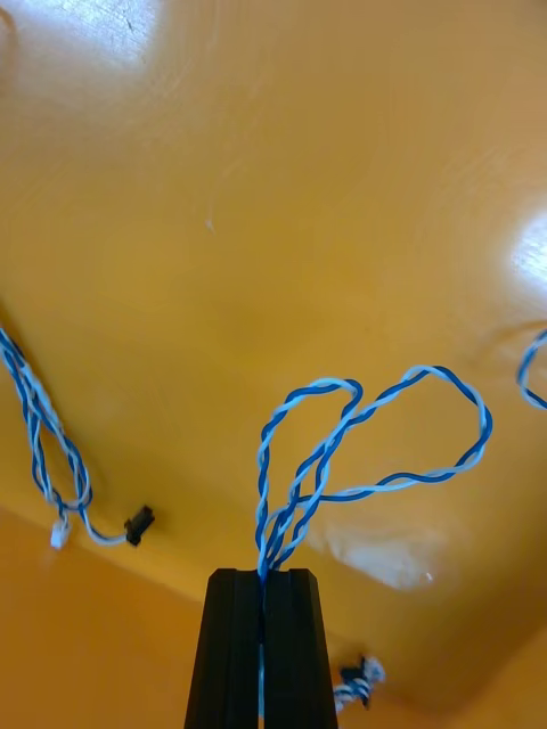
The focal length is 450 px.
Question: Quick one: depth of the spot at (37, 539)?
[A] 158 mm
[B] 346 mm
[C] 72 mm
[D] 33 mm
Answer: A

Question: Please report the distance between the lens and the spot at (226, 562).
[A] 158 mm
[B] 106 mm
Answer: A

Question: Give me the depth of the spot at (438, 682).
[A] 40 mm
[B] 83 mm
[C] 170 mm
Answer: C

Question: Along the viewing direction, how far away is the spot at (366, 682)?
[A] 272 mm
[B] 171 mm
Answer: B

